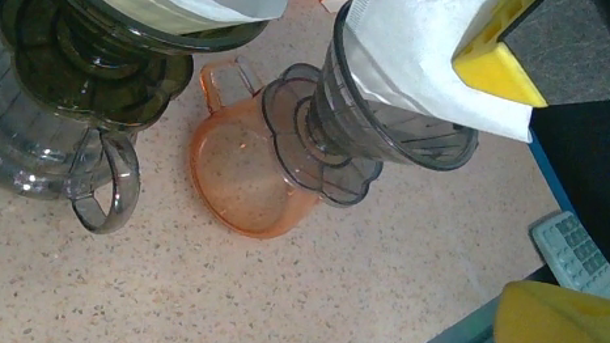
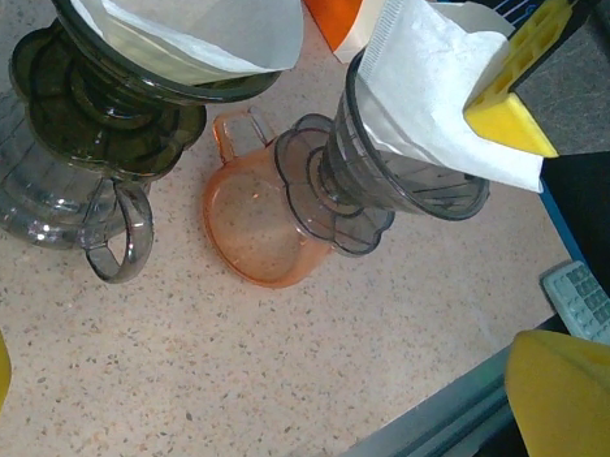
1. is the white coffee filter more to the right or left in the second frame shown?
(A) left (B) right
B
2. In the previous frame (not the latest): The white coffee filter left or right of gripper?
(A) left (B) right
B
